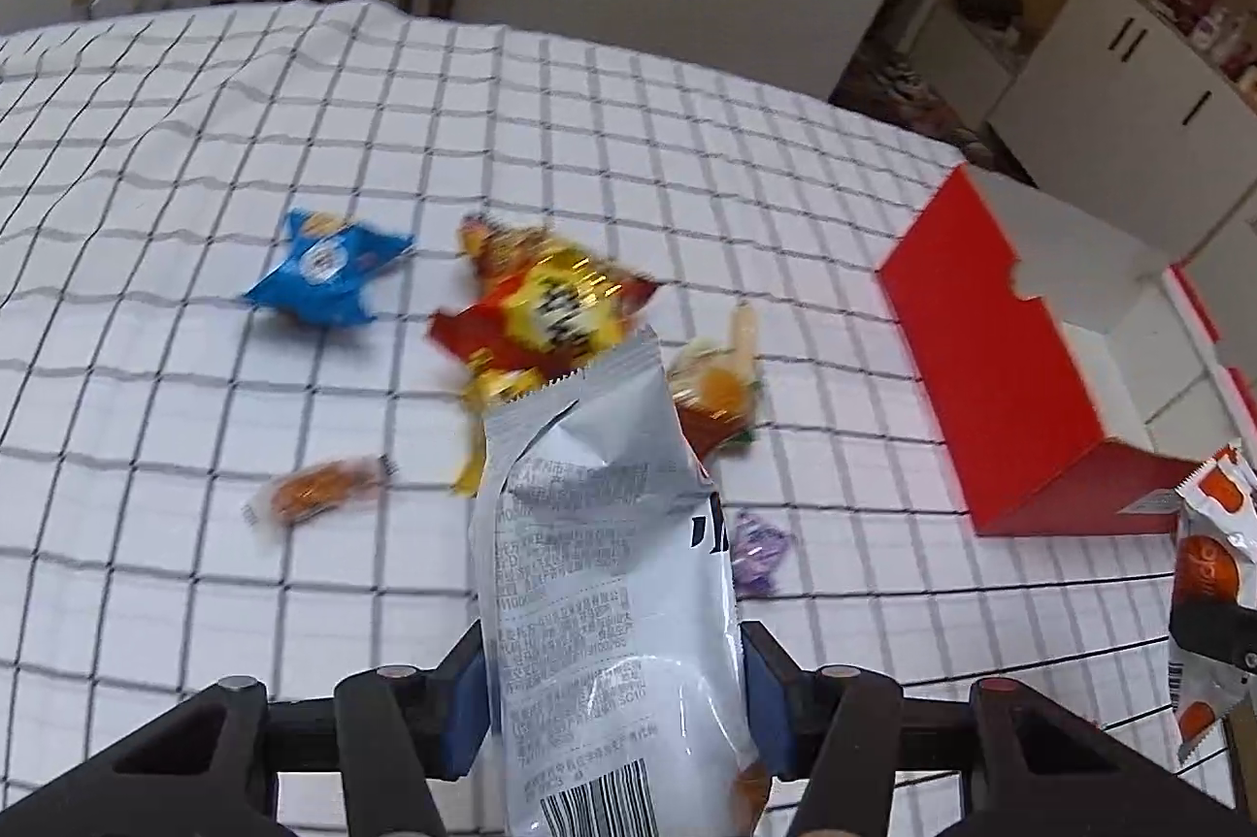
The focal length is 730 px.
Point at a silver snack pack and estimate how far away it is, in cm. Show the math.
Position in the image: (596, 528)
Endpoints: (479, 608), (731, 577)
Size in pixels = √((731 − 479)² + (608 − 577)²) = 254 px
True size ≈ 4.7 cm
Distance from the camera = focal length × true size ÷ size in pixels = 730 × 4.7 ÷ 254 = 13.5 cm
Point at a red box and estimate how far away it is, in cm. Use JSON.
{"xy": [1081, 392], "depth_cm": 30.2}
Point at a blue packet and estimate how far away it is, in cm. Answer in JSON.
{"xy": [332, 261], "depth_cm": 29.7}
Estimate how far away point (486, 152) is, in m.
0.42
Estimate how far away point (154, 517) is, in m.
0.26
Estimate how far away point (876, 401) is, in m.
0.41
